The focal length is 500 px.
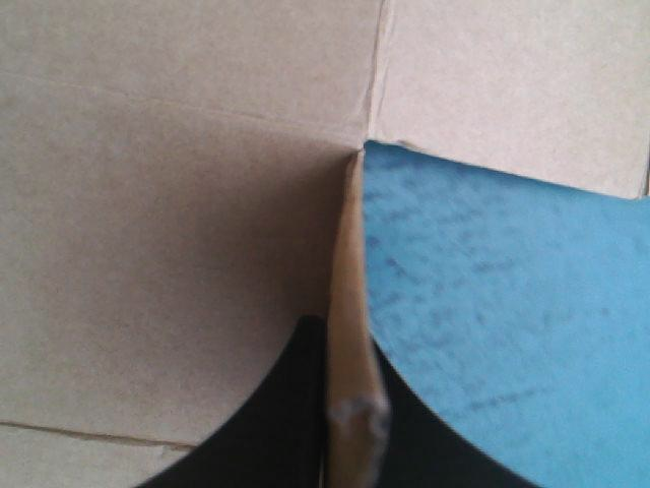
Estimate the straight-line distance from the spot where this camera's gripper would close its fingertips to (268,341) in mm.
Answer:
50

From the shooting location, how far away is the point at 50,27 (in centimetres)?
14.7

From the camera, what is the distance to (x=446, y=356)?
0.591ft

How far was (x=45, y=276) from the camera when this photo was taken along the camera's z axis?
0.156 meters

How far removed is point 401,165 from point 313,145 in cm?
3.0

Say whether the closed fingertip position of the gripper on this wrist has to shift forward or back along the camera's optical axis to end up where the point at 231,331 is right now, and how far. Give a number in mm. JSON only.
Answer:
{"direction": "forward", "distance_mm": 44}

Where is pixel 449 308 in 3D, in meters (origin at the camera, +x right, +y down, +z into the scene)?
(0.044, 0.031, 0.177)

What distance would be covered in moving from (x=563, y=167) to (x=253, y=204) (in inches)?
4.21

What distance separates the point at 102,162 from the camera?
15.3 centimetres

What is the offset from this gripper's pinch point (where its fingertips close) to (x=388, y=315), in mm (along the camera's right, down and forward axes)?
(21, 1, 52)

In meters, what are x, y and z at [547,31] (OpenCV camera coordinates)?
(0.074, -0.063, 0.167)

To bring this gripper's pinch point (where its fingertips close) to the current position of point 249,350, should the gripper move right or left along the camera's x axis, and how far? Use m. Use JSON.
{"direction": "left", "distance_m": 0.026}

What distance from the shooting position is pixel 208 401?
0.552 ft

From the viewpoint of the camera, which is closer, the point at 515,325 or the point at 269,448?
the point at 269,448

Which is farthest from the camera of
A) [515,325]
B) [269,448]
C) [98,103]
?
[515,325]

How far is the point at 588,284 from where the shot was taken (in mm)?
184

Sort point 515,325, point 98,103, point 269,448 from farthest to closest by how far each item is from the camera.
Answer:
point 515,325 > point 98,103 > point 269,448

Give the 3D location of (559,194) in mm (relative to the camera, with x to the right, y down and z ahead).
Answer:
(82, -9, 177)

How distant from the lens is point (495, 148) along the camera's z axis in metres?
0.170

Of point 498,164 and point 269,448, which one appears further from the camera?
point 498,164

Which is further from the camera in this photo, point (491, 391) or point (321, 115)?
point (491, 391)

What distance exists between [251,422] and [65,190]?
110 mm

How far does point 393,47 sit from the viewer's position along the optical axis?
6.32 inches

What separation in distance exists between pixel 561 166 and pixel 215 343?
0.132 metres

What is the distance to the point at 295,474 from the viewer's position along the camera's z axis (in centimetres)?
6.1

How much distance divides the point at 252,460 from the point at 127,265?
10.8cm
